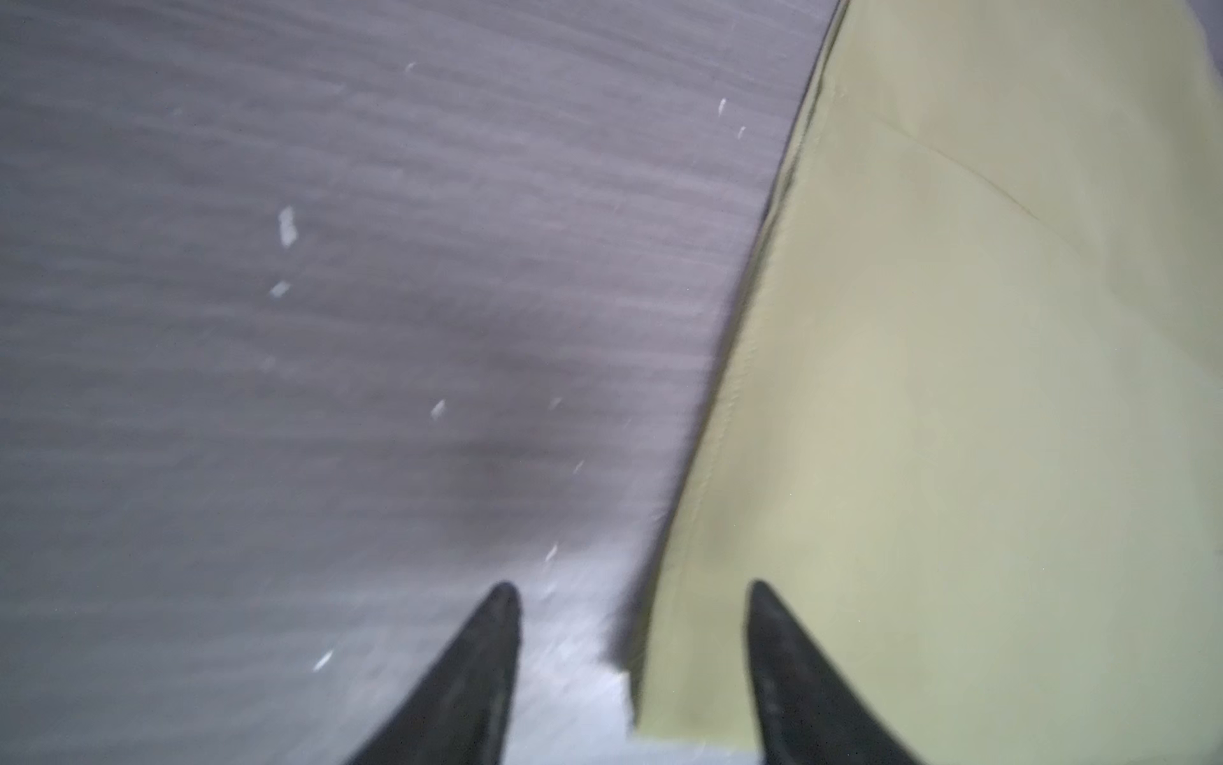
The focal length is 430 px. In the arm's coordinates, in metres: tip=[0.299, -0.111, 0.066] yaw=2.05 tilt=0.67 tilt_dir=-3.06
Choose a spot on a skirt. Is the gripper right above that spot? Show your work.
Skirt: at (958, 398)
Where the gripper would land: (575, 550)
Offset right in the image ≈ 0.179 m
Offset up in the image ≈ 0.051 m
Image right, in the arm's axes = (cos(yaw), sin(yaw)) = (cos(2.05), sin(2.05)) = (-0.461, 0.887)
Image up, in the arm's axes = (-sin(yaw), cos(yaw)) = (-0.887, -0.461)
Move = offset right × image right + offset up × image up = 0.179 × (-0.461, 0.887) + 0.051 × (-0.887, -0.461) = (-0.128, 0.135) m
Goal = tip + move = (0.299, -0.111) + (-0.128, 0.135) = (0.171, 0.024) m
Length of the move = √((-0.128)² + 0.135²) = 0.186 m
Lined up (within 0.02 m)? 0.186 ≥ 0.02, so no
